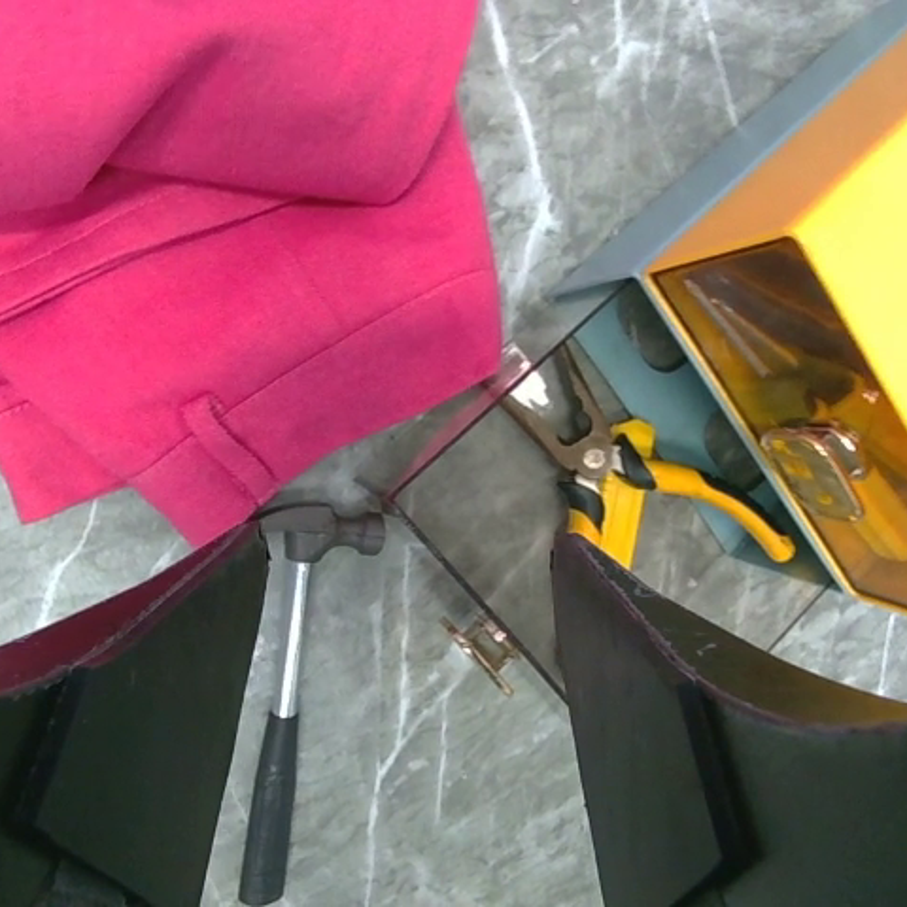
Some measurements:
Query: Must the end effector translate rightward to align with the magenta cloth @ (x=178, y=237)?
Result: no
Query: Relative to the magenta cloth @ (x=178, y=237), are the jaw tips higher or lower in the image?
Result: lower
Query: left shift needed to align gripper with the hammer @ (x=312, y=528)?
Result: yes
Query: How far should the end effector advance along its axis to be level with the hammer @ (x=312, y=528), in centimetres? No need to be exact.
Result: 8 centimetres
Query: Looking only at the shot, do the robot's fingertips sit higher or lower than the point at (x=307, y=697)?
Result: higher
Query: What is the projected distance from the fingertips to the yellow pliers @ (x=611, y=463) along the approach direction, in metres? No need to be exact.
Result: 0.12 metres
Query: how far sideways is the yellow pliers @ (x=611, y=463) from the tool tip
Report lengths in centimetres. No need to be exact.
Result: right: 8 centimetres
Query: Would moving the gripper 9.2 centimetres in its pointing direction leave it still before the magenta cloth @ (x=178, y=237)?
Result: yes
